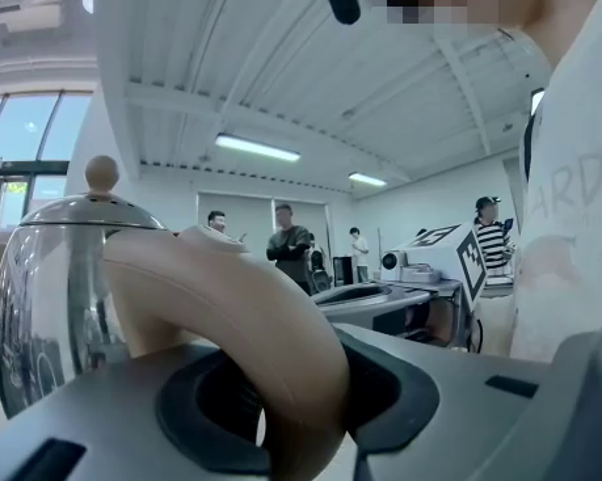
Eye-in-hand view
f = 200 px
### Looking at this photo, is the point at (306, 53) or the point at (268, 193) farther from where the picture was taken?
the point at (268, 193)

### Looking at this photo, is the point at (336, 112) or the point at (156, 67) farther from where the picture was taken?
the point at (336, 112)

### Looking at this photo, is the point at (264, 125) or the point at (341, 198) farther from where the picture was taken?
the point at (341, 198)

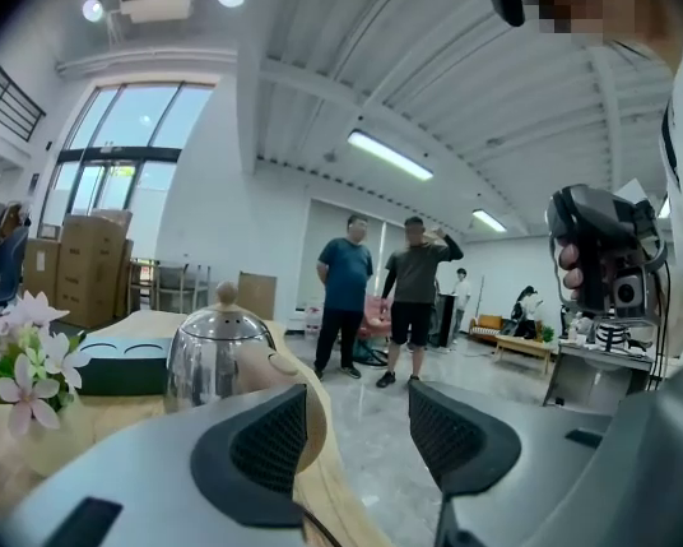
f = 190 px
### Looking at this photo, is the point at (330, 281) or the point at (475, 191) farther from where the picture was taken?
the point at (475, 191)

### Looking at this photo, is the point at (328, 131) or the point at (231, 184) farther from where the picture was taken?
the point at (231, 184)

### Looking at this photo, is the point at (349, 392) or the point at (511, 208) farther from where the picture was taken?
the point at (511, 208)

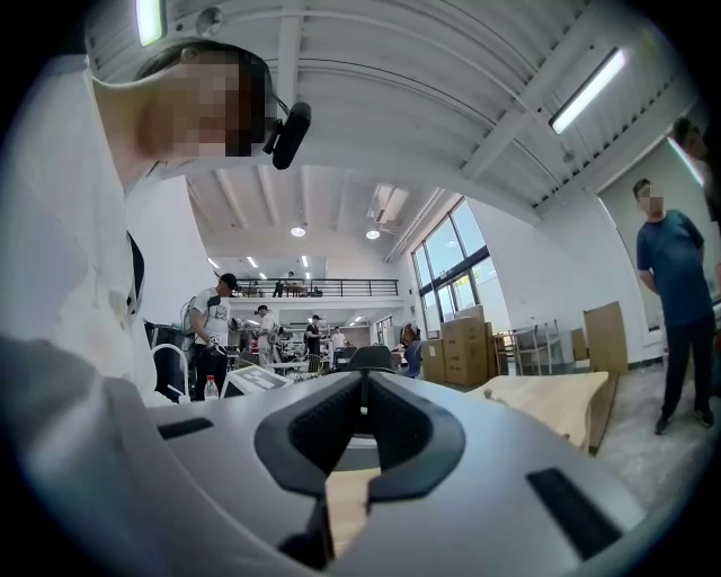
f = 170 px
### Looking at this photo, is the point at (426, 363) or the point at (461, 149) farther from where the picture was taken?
the point at (426, 363)

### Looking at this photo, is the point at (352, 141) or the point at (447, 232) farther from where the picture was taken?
the point at (447, 232)

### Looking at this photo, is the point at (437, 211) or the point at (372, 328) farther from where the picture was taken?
the point at (372, 328)

